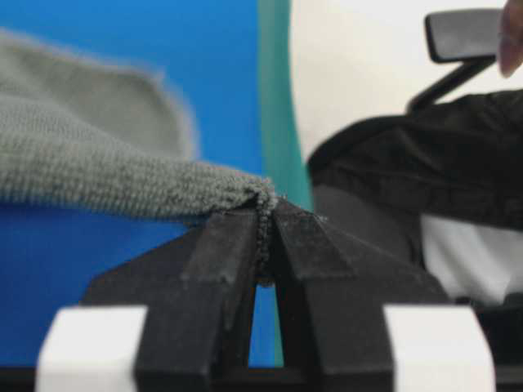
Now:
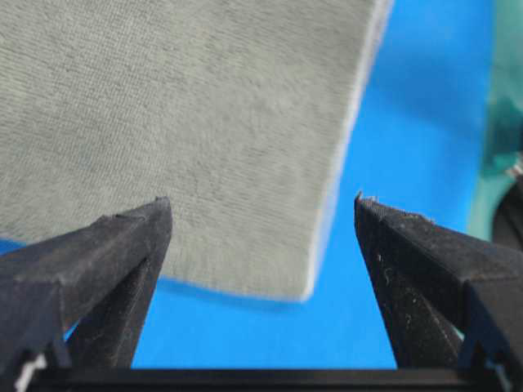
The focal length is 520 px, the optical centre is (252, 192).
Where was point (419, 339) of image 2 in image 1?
on the gripper
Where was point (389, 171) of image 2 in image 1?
out of view
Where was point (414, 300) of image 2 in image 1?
on the gripper
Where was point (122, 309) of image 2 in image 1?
on the gripper
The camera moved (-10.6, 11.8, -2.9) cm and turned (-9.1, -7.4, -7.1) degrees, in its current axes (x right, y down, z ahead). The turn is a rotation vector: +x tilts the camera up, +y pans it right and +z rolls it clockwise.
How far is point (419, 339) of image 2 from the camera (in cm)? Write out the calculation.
Match in image 1: it moves with the camera, so can't triangulate
Depth by eye ≈ 11.9 cm
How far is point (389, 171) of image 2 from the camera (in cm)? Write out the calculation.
Match in image 1: out of view, so can't triangulate
Depth by eye ≈ 30.3 cm
